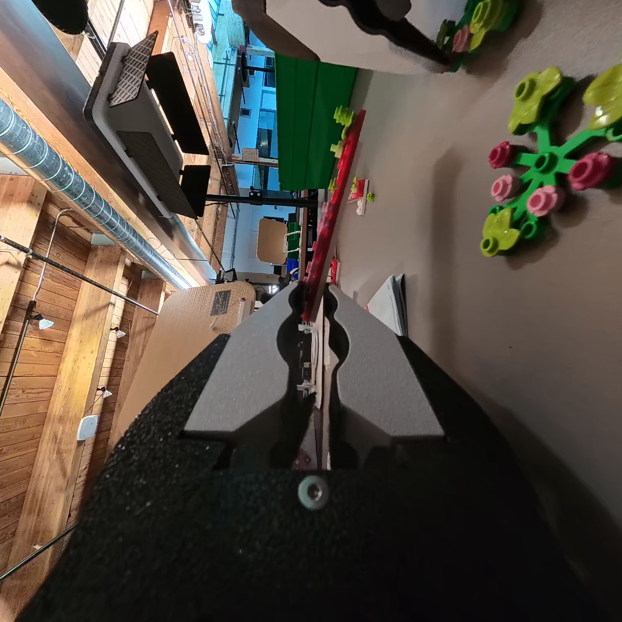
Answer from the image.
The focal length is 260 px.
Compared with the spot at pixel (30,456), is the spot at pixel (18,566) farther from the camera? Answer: Nope
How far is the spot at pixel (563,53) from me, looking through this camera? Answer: Approximately 0.07 meters
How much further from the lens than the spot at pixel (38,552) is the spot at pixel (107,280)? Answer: Approximately 1.12 meters
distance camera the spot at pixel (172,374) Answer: Approximately 0.52 meters
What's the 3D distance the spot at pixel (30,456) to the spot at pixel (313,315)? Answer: Approximately 4.20 meters
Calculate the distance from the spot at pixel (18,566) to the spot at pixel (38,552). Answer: Approximately 0.17 meters
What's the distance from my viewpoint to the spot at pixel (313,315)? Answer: Approximately 0.13 meters
